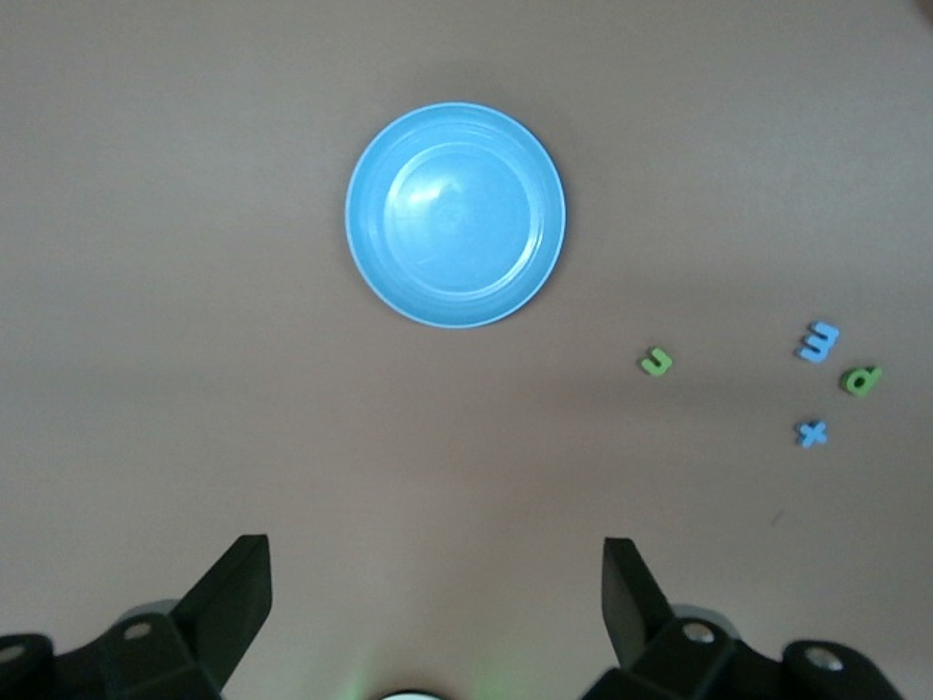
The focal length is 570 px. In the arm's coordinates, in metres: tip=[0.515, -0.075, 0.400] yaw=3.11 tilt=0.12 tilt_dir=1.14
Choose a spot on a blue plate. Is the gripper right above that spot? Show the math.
Blue plate: at (455, 197)
Spot straight below the gripper: (480, 337)
Error right in the image ≈ -0.021 m
Error up in the image ≈ 0.133 m
Image right, in the arm's axes = (cos(yaw), sin(yaw)) = (cos(3.11), sin(3.11)) = (-1.000, 0.032)
Image up, in the arm's axes = (-sin(yaw), cos(yaw)) = (-0.032, -1.000)
Move = error right * image right + error up * image up = -0.021 * (-1.000, 0.032) + 0.133 * (-0.032, -1.000) = (0.017, -0.134) m
Target = tip + move = (0.515, -0.075) + (0.017, -0.134) = (0.532, -0.209) m
Distance to move = sqrt(0.017^2 + (-0.134)^2) = 0.135 m
Lined up (within 0.02 m)? 0.135 >= 0.02, so no
